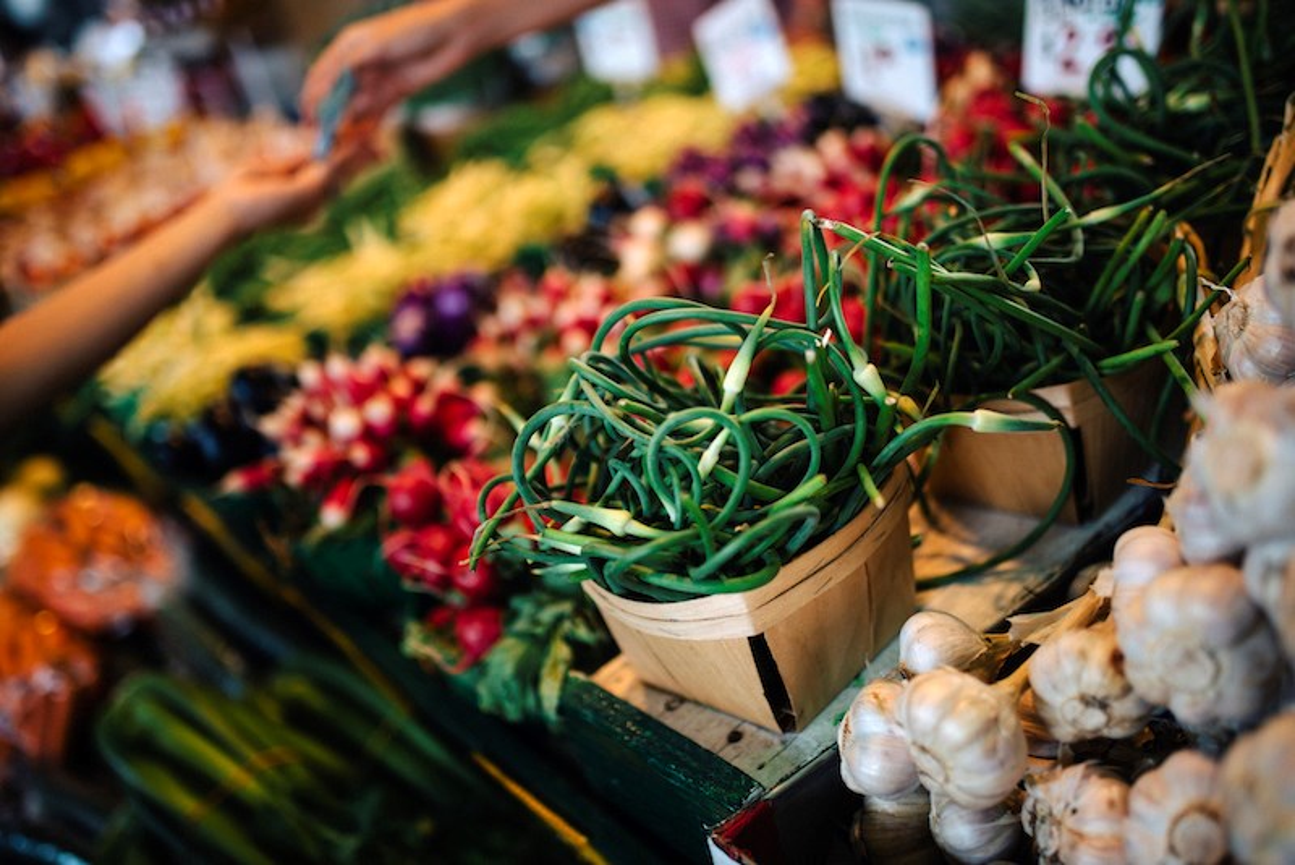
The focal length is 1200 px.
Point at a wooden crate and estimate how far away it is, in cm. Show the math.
Location: (779, 624)
Edges: (646, 679), (912, 569)
Apparent size = sqrt((912 - 646)^2 + (679 - 569)^2) = 288 px
True size ≈ 13.9 cm
Distance from the camera = focal length * true size / apparent size = 1200 * 13.9 / 288 = 57.9 cm
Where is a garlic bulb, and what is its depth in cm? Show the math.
Location: (1201, 647)
Edges: (1148, 583), (1258, 716)
Apparent size = sqrt((1258 - 1148)^2 + (716 - 583)^2) = 173 px
True size ≈ 6.4 cm
Distance from the camera = focal length * true size / apparent size = 1200 * 6.4 / 173 = 44.4 cm
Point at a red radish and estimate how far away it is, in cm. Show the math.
Location: (423, 554)
Edges: (382, 549), (454, 559)
Apparent size = sqrt((454 - 382)^2 + (559 - 549)^2) = 73 px
True size ≈ 4.7 cm
Distance from the camera = focal length * true size / apparent size = 1200 * 4.7 / 73 = 77.3 cm
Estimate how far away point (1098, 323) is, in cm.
62.8
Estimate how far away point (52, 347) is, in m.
0.81
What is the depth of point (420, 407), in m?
0.95
